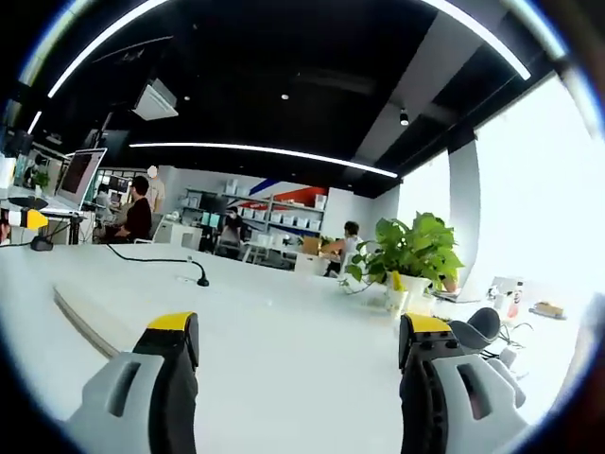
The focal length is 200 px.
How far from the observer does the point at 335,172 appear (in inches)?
189.29

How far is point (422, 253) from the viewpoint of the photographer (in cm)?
56.6

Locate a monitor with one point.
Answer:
[77,175]

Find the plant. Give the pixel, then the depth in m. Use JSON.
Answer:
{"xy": [411, 251], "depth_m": 0.580}

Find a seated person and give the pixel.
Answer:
(137, 218)

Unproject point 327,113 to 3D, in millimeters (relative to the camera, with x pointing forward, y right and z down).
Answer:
(2623, 407, -1690)

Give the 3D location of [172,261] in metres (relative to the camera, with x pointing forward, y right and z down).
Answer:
(0.654, -0.497, 0.134)

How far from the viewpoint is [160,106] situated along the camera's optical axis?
207.4 cm

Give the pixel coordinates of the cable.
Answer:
(156, 260)

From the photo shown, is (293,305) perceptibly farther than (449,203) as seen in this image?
No

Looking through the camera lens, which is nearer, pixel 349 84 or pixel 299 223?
pixel 349 84

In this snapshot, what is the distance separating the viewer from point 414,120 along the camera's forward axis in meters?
2.196

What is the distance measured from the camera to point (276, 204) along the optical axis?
500.0 centimetres

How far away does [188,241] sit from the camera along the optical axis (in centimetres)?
329.6

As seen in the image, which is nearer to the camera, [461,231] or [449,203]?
[461,231]

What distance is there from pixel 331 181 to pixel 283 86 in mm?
3223

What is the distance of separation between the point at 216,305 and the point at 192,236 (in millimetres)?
3563

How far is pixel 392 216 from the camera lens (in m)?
3.958

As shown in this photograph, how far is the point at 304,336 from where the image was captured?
349 millimetres

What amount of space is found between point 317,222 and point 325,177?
4.028 feet

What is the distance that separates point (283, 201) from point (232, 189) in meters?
1.390
